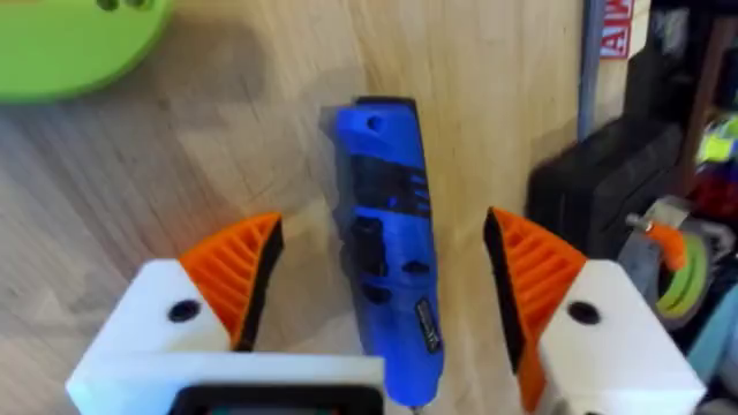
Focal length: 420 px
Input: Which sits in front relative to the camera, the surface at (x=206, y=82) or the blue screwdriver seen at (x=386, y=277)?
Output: The surface at (x=206, y=82) is in front.
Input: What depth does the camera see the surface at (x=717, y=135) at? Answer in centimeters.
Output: That's 110.5 centimeters.
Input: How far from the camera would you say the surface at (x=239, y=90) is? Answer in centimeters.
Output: Depth: 17.5 centimeters.
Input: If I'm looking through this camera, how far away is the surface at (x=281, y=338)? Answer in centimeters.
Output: The depth is 23.2 centimeters.
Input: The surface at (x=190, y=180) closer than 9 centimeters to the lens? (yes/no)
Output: No
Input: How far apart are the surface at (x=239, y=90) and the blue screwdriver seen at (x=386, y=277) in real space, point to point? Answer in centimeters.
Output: Around 11.3 centimeters, point to point.
